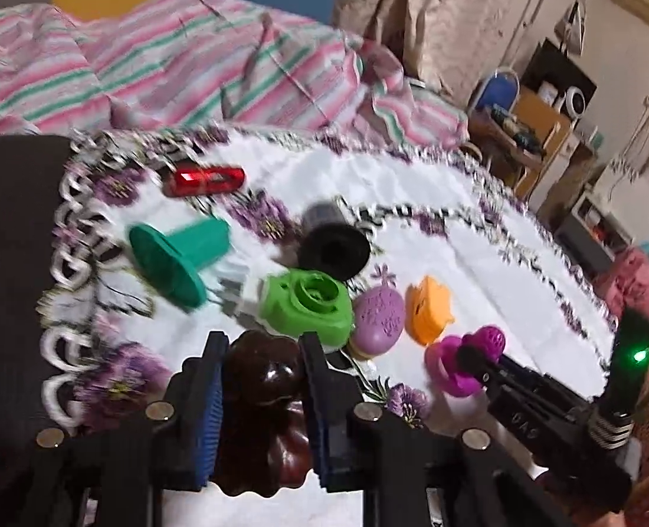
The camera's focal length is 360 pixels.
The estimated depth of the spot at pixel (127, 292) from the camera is 8 inches.
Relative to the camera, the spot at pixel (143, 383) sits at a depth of 7 inches.
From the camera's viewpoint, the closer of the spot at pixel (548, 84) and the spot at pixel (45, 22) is the spot at pixel (45, 22).
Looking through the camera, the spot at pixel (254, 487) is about 4 inches away.
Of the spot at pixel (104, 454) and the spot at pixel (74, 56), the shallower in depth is the spot at pixel (104, 454).
